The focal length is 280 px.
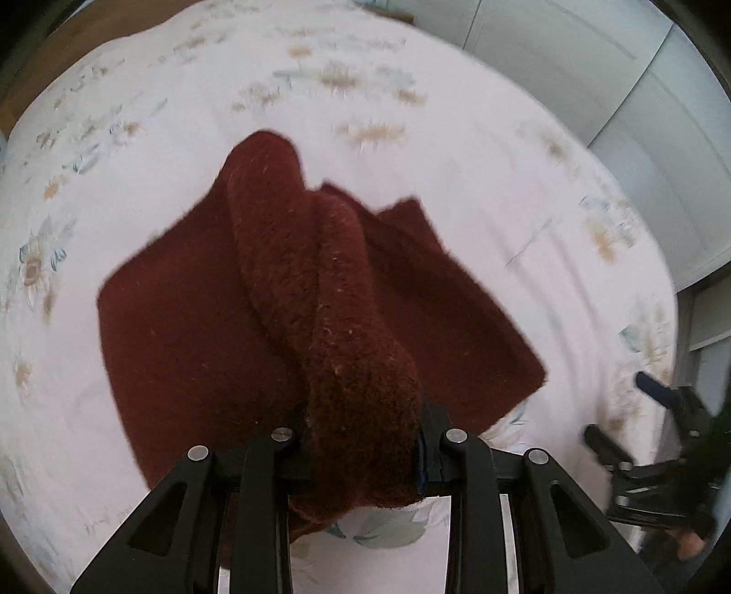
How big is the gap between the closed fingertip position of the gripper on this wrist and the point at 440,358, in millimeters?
69

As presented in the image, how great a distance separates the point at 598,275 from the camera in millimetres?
275

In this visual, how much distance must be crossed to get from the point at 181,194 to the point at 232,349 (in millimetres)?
212

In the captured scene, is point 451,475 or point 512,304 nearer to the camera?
point 451,475

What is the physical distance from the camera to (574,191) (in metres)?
0.325

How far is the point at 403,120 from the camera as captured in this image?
0.309 meters

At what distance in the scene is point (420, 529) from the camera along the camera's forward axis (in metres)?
0.171

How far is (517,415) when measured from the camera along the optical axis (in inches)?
8.26

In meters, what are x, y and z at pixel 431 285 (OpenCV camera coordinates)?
(0.043, -0.015, 0.192)

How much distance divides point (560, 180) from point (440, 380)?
1.229ft

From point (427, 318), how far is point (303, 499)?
0.469 ft

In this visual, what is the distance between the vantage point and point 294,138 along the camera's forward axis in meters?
0.277

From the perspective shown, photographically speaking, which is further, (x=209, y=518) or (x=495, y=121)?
(x=495, y=121)

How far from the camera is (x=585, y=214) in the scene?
0.312m

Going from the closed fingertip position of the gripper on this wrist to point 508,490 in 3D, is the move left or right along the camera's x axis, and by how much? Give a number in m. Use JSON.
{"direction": "right", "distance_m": 0.042}

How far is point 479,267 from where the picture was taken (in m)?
0.249

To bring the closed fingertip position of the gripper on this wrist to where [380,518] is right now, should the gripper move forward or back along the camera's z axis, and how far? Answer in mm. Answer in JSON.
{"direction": "forward", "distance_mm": 41}

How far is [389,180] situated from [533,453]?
0.268 meters

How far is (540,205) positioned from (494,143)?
0.112 m

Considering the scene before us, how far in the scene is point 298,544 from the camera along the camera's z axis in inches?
6.12

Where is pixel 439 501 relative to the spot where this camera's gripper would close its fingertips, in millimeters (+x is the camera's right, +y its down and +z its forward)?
(56, 119, 50)

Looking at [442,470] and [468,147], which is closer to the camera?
[442,470]

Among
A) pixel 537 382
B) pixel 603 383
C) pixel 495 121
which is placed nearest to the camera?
pixel 537 382

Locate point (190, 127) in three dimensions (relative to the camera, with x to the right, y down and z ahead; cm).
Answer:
(-24.9, -25.1, 27.6)

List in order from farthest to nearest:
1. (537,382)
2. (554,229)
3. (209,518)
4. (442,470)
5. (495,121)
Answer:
1. (495,121)
2. (554,229)
3. (537,382)
4. (442,470)
5. (209,518)

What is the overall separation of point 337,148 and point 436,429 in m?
0.294

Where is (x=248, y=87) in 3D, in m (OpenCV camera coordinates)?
(-0.190, -0.345, 0.316)
